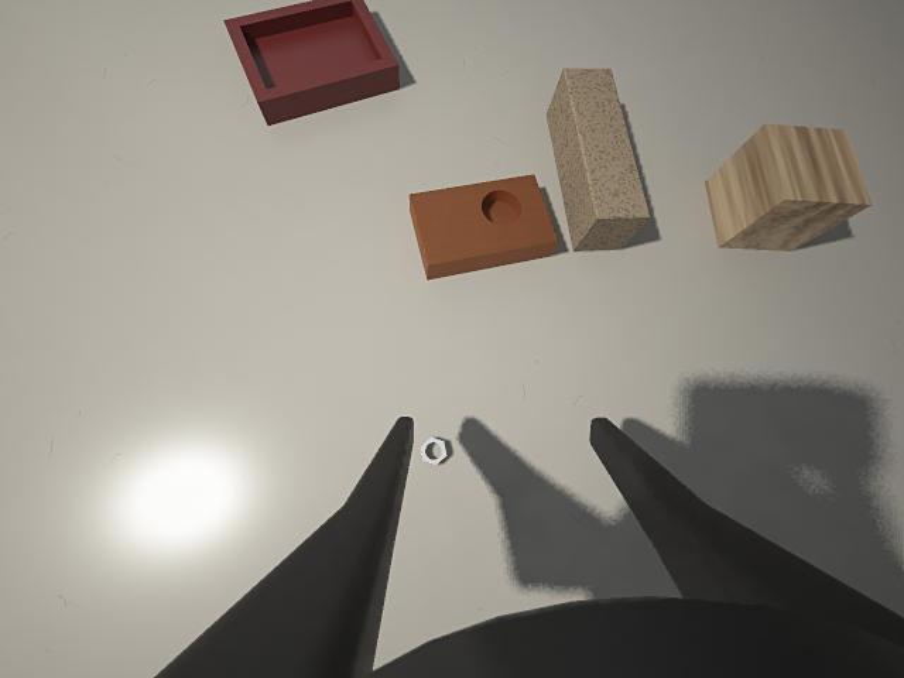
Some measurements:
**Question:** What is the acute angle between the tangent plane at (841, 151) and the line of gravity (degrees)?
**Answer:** 90

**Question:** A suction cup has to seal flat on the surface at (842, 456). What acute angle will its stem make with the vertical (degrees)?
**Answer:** 0

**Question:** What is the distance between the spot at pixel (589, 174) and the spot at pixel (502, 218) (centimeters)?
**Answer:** 4

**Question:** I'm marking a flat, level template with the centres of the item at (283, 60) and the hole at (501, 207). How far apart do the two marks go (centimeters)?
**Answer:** 13

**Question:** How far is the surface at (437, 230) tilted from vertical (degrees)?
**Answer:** 90

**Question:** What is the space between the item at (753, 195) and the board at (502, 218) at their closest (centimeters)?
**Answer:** 9

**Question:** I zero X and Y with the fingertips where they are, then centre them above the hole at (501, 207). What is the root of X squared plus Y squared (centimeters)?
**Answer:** 10

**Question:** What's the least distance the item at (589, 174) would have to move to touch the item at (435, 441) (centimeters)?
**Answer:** 11

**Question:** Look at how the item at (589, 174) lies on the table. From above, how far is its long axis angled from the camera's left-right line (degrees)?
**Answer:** 85

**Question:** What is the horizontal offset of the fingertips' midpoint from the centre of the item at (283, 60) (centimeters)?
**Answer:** 22

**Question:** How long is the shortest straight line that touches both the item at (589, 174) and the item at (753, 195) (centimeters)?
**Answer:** 5

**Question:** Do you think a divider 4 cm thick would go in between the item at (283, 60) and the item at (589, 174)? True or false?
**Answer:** true

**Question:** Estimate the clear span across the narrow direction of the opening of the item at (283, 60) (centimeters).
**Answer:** 4

